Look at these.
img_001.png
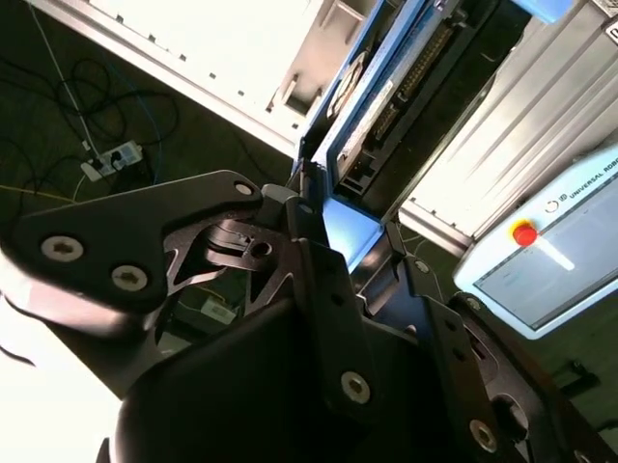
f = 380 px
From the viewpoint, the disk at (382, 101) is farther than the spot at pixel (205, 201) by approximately 3.6 cm.
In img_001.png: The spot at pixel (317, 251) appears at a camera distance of 9.5 cm.
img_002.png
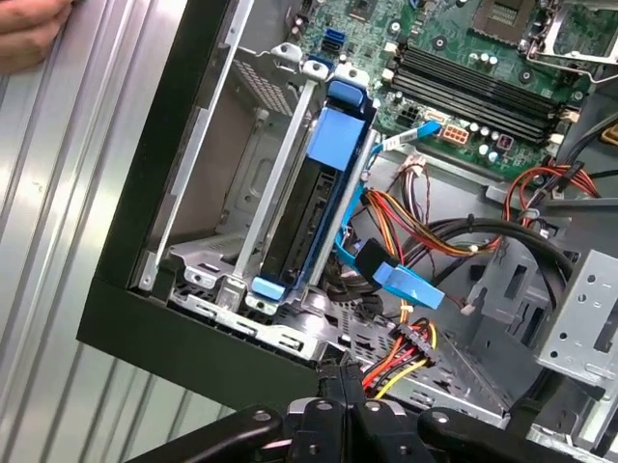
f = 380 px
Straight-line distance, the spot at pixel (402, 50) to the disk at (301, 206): 18.5 cm.
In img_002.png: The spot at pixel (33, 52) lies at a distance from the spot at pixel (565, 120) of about 45.4 cm.
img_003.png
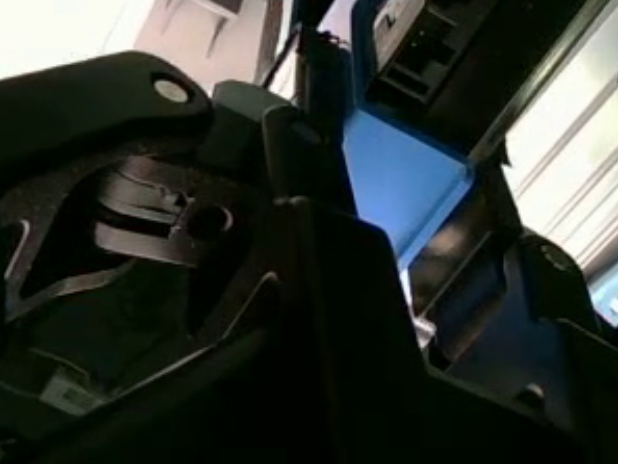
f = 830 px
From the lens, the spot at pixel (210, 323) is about 10.4 cm away.
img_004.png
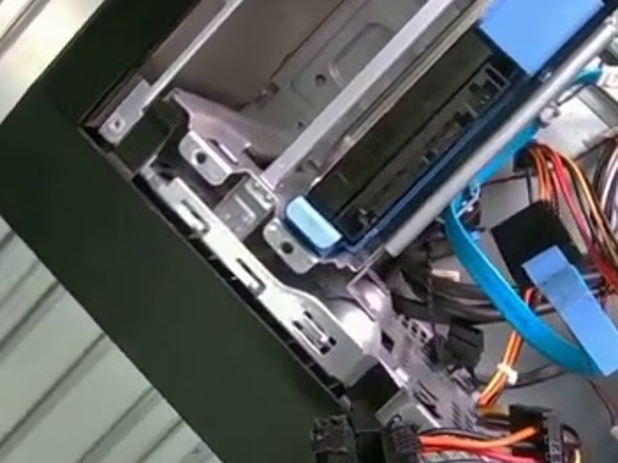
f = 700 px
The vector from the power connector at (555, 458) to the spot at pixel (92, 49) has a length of 15.9 cm.
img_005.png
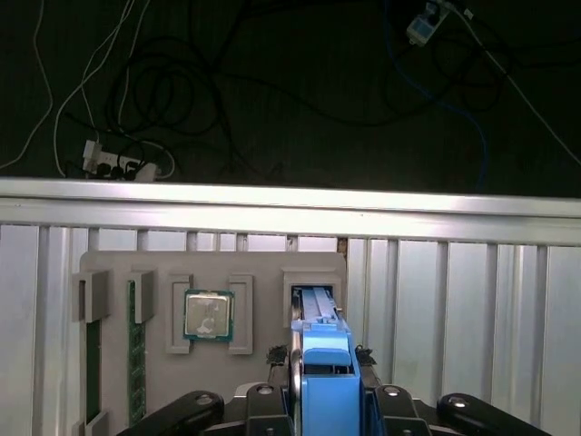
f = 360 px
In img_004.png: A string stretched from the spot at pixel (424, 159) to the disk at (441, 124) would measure 1.1 cm.
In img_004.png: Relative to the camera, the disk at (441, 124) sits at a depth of 19.0 cm.
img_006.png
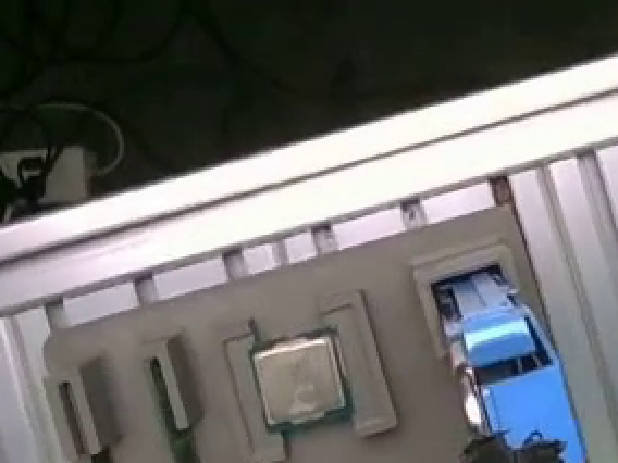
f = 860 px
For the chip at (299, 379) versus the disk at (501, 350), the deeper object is the chip.
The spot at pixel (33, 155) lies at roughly 122.8 cm from the camera.
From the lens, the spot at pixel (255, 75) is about 119.7 cm away.
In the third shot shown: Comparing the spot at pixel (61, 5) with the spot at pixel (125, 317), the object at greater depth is the spot at pixel (125, 317).
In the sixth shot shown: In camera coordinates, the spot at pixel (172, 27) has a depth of 120.8 cm.
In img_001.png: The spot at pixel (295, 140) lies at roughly 50.9 cm from the camera.
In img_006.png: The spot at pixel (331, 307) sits 35.8 cm from the camera.
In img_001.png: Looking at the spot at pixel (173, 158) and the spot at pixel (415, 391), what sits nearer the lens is the spot at pixel (415, 391).
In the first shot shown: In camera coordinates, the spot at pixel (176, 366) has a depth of 6.2 cm.
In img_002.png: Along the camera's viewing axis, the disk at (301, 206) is 19.6 cm out.
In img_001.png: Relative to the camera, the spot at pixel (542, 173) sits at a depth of 52.5 cm.
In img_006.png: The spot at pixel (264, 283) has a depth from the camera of 37.2 cm.
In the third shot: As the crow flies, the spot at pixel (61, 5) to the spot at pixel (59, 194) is 45.6 cm.
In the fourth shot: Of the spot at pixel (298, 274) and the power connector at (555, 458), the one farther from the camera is the spot at pixel (298, 274).
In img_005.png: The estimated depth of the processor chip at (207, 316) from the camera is 26.3 cm.
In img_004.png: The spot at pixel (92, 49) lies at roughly 18.6 cm from the camera.
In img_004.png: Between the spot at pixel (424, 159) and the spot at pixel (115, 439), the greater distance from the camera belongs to the spot at pixel (115, 439).
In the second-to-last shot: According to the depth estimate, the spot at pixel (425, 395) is 28.2 cm from the camera.
